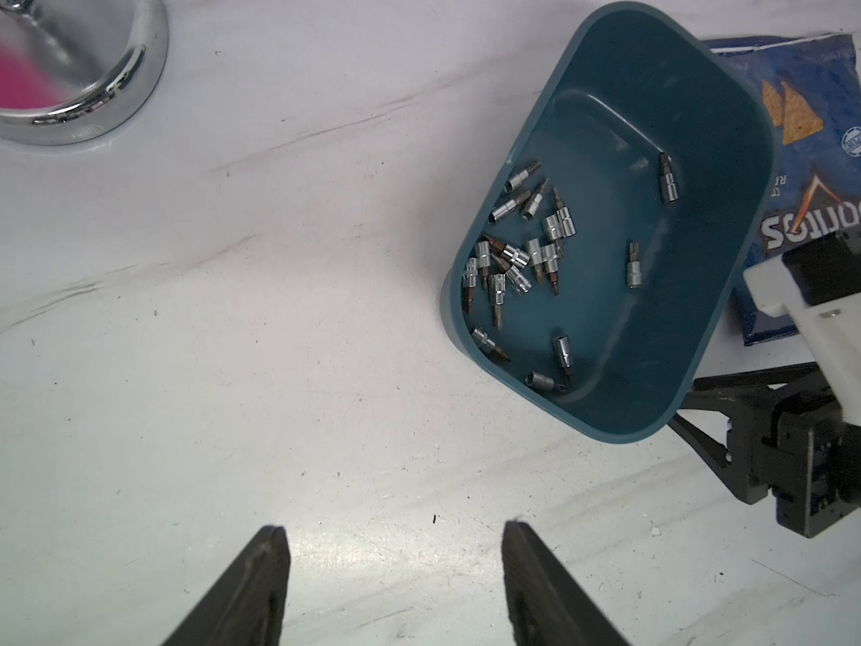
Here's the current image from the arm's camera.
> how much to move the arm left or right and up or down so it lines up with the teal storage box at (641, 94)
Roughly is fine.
8 inches right; 4 inches up.
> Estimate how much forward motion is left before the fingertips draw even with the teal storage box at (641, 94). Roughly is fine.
10 inches.
